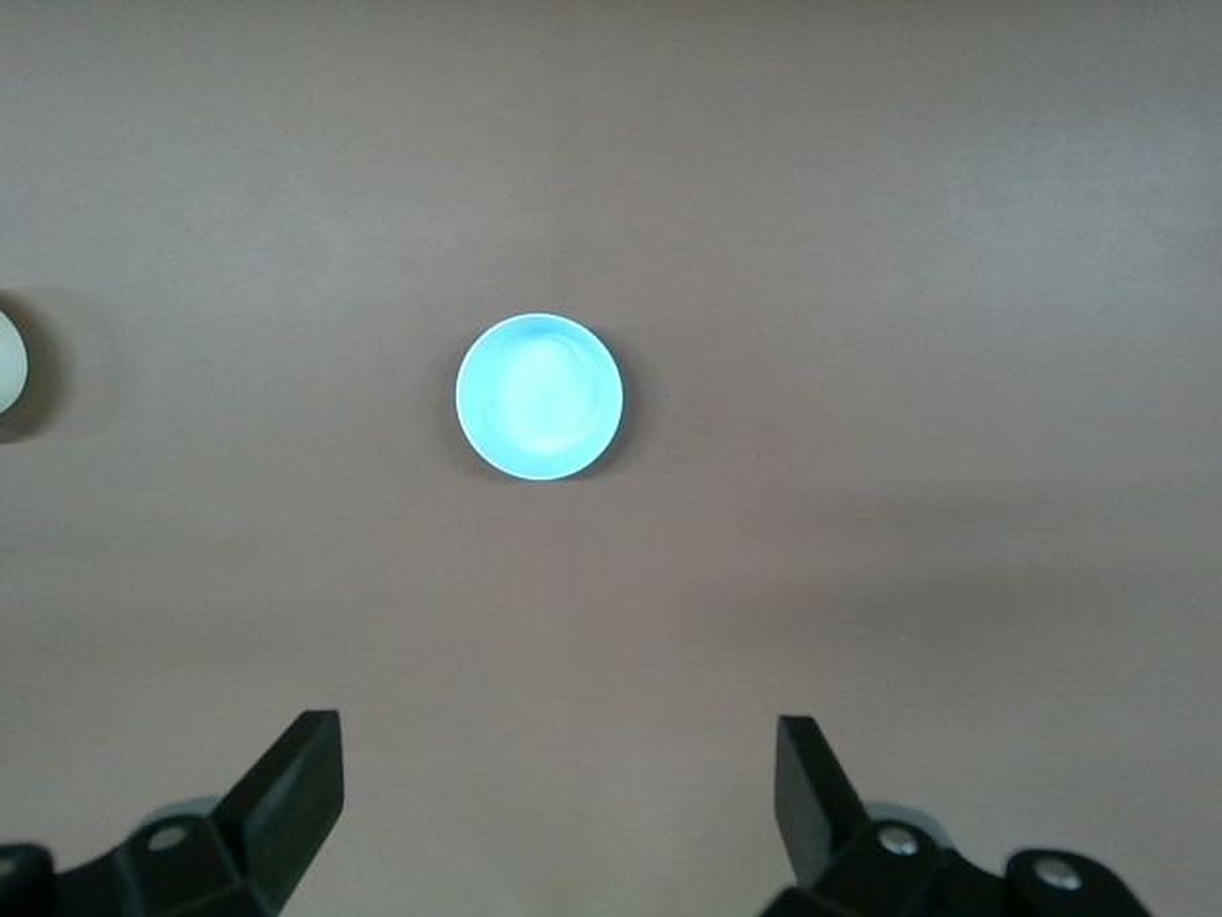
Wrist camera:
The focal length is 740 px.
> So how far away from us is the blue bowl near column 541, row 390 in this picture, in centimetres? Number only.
57.0
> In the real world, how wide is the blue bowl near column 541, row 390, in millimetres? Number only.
122
